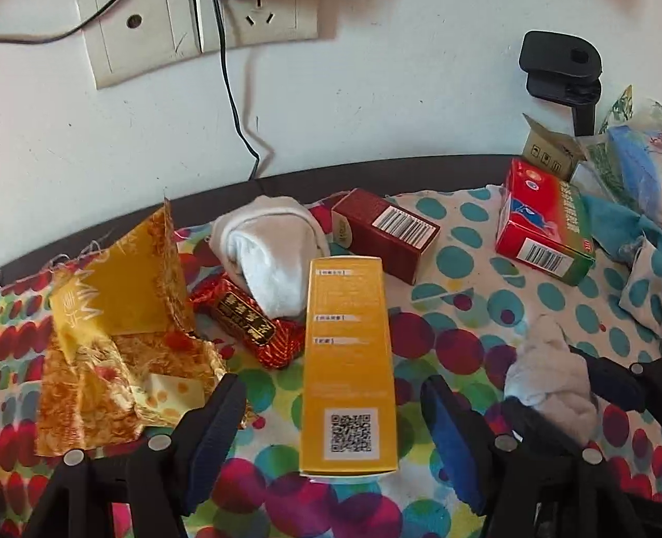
I need the actual distance from the spot at 508,350 to the spot at 531,262, not the on-screen one. Tell me briefly.
Approximately 0.075 meters.
I'd like the distance from the camera to the spot at 245,283. Tell me briefly.
Maybe 0.150 meters.
is the spot at 453,452 nearer to camera compared to the spot at 173,219
Write 1 for yes and 0 for no.
1
Which lies at the greater depth: the spot at 478,276 or the spot at 497,389? Tell me briefly.
The spot at 478,276.
depth of the spot at 508,350
Answer in a sentence.
The spot at 508,350 sits about 0.157 meters away.
If you stretched a string from the spot at 497,389 straight to the spot at 453,452, how long would it be? Tell me briefly.
Approximately 0.084 meters.
camera to the spot at 531,262 distance pls
Tell me briefly.
About 0.194 meters.
